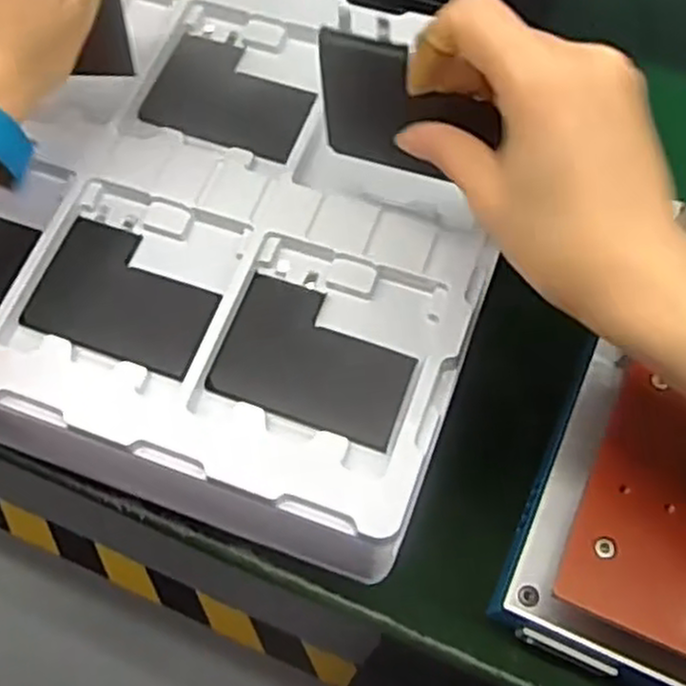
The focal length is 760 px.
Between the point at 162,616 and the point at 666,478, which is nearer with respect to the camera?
the point at 666,478

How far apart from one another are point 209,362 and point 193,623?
2.903ft

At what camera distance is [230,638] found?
43.93 inches

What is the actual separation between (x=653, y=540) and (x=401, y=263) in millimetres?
168

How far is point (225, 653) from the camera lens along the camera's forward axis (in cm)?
110.7

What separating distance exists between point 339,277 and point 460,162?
10.0 centimetres

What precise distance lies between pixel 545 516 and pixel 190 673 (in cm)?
83.1

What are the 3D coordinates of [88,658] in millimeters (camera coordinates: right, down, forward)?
(-334, 413, 968)

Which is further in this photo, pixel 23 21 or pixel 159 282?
pixel 159 282

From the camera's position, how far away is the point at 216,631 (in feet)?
3.686

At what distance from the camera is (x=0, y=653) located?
0.885 m

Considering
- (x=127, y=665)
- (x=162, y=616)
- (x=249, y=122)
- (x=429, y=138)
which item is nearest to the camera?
(x=429, y=138)

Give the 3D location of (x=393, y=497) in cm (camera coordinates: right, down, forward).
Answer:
(2.1, 6.6, 32.2)

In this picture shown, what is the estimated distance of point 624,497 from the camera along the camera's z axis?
345 mm

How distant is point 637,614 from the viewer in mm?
333

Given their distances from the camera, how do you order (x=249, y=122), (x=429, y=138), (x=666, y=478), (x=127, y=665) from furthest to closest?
(x=127, y=665), (x=249, y=122), (x=666, y=478), (x=429, y=138)

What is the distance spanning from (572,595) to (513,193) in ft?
0.603

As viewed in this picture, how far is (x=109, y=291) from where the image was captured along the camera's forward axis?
37.1 centimetres

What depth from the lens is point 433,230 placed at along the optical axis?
36.9 cm

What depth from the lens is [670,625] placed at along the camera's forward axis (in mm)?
330

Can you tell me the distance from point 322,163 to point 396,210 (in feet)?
0.154

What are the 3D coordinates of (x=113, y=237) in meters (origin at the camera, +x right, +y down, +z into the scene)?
(-0.117, -0.054, 0.383)

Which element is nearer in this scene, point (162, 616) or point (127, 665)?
point (127, 665)
